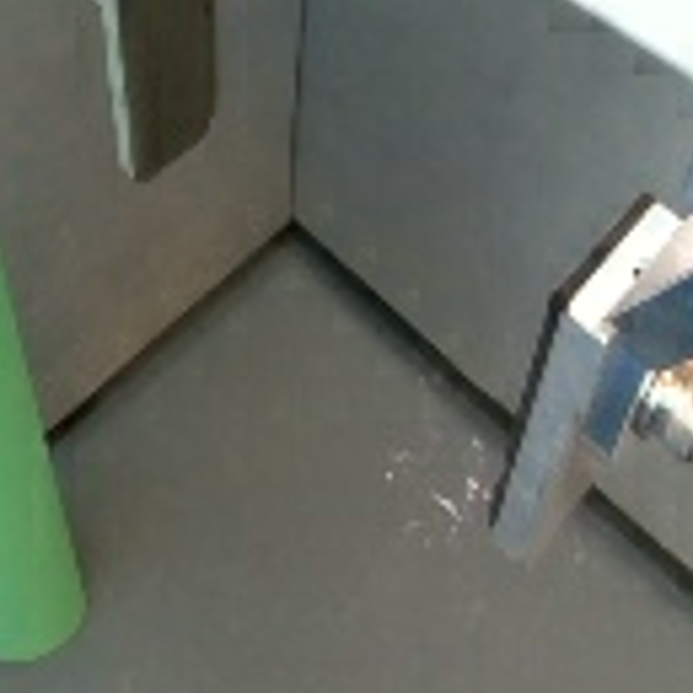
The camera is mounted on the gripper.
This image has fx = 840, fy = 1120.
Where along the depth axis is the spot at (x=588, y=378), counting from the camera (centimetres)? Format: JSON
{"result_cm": 11.0}
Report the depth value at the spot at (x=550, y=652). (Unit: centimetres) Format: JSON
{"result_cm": 31.4}
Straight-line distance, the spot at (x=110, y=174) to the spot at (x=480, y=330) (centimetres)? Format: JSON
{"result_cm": 16.7}
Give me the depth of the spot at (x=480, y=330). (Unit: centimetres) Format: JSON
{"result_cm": 37.2}
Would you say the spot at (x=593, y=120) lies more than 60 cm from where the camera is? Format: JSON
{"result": false}
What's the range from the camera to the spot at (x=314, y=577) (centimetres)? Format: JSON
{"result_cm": 32.3}
